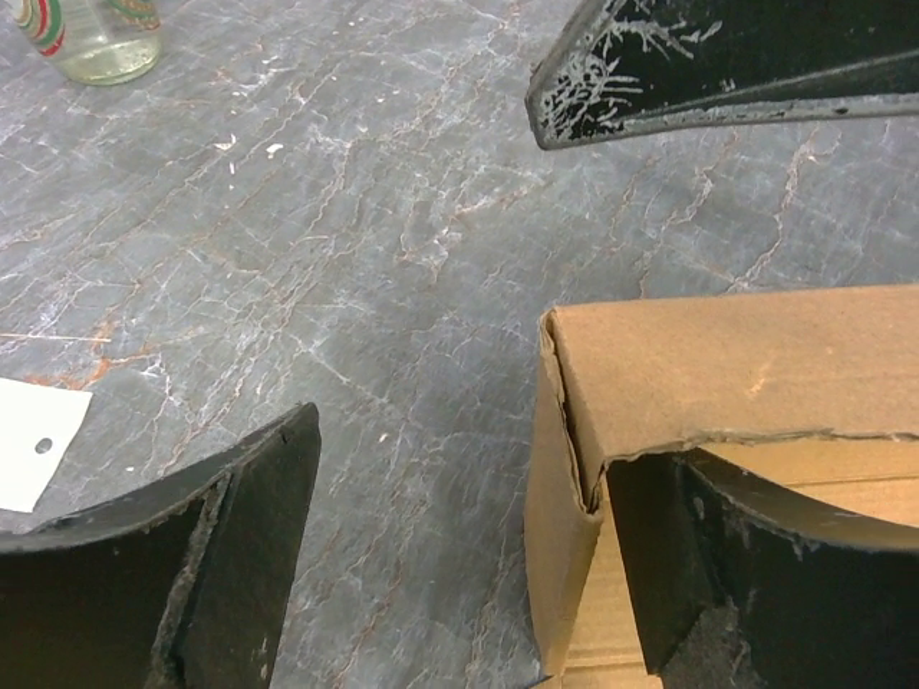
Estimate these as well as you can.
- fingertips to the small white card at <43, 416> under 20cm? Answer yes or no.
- yes
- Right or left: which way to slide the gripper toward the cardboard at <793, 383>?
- right
